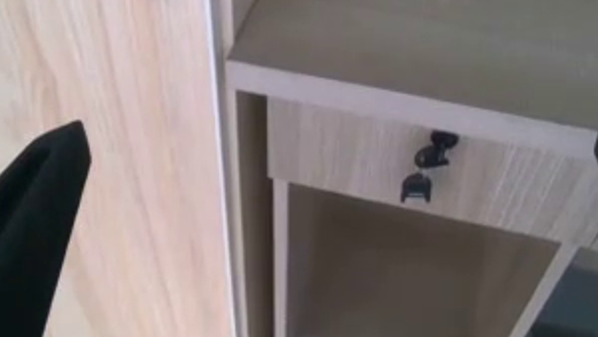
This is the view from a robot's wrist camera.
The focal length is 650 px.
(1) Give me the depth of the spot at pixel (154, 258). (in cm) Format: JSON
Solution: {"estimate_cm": 74.1}
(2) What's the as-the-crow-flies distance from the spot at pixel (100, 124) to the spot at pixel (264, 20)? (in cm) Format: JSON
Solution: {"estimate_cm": 18.0}
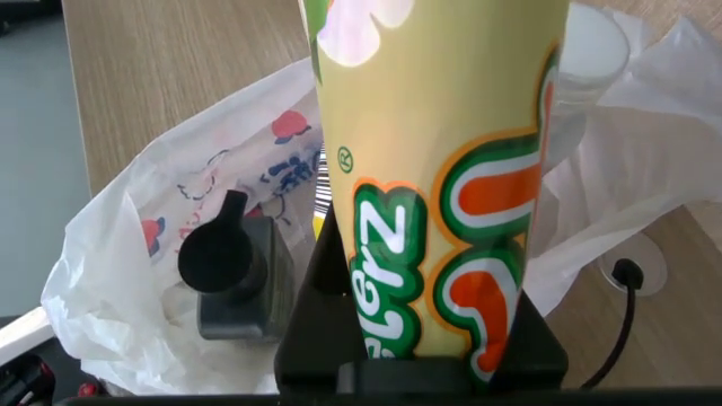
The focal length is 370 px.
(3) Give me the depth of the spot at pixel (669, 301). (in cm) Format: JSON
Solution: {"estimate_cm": 30.1}
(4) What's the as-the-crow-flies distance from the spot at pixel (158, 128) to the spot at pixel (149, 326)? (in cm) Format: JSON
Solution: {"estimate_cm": 20.3}
